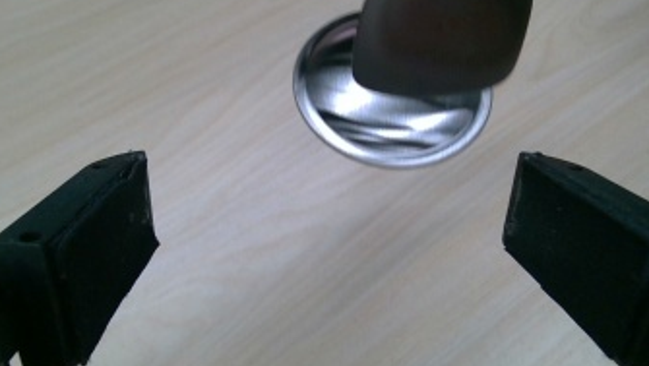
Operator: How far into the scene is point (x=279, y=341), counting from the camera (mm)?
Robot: about 246 mm
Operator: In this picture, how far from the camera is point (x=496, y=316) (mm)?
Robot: about 256 mm
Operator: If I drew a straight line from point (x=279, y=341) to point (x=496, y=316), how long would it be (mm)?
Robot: about 129 mm
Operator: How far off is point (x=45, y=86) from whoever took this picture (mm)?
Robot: about 313 mm
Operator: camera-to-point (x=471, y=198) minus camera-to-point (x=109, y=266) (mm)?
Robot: about 210 mm
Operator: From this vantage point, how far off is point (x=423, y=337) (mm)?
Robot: about 250 mm
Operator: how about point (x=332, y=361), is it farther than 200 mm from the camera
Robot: yes
